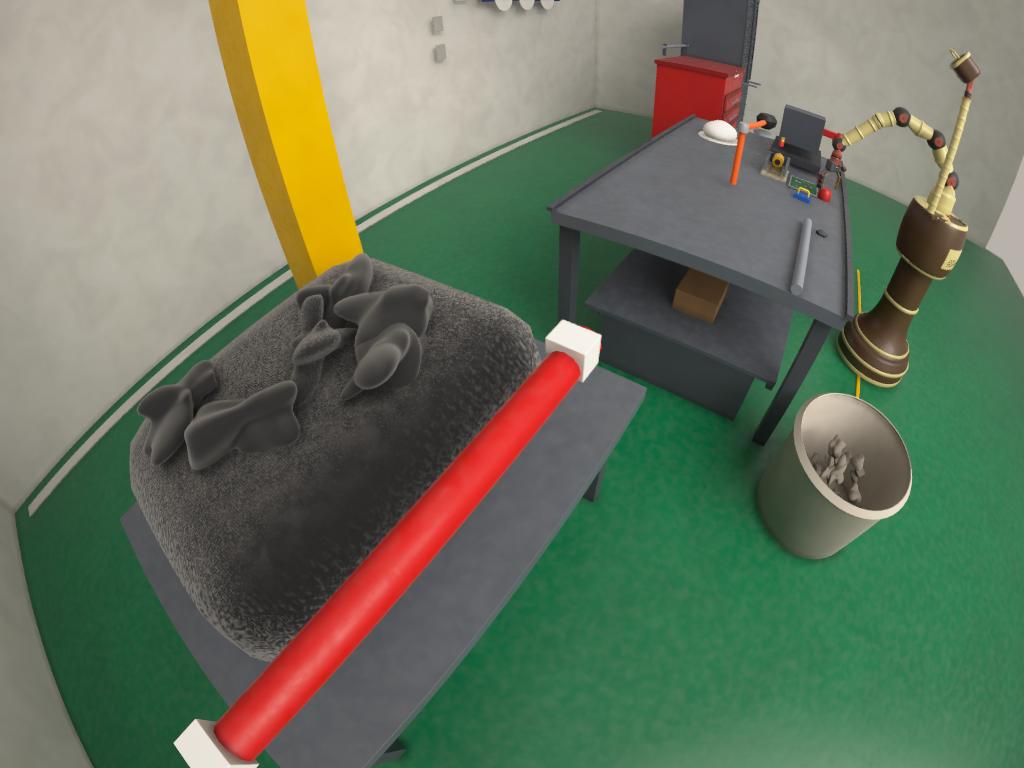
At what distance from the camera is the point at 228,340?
106.92 inches

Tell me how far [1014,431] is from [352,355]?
4.133 meters

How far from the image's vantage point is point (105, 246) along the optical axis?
6.390 ft

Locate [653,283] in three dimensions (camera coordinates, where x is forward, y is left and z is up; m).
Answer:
(2.251, -0.753, 0.535)

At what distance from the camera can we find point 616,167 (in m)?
2.083

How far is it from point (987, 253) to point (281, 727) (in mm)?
8005

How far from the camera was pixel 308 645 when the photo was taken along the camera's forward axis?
17.60 inches

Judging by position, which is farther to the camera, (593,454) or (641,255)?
(641,255)

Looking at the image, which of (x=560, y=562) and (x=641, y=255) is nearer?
(x=560, y=562)

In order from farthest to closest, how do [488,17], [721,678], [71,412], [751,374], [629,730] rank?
[488,17]
[71,412]
[751,374]
[721,678]
[629,730]

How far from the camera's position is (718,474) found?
1864mm

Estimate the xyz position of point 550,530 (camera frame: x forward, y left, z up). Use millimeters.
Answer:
(1055, -95, -361)

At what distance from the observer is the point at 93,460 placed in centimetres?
203.2

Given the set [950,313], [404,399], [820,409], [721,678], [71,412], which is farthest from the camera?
[950,313]

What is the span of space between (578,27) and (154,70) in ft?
18.406

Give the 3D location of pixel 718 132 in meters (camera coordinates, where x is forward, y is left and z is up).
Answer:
(2.447, -1.390, 1.693)

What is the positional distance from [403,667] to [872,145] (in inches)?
283.06

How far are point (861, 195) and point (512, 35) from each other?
15.894 ft

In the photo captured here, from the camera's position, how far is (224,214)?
265.1 cm

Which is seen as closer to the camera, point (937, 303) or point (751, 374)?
point (751, 374)

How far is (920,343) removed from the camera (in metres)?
2.363

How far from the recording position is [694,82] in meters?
3.134

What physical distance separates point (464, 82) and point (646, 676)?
510.9 cm
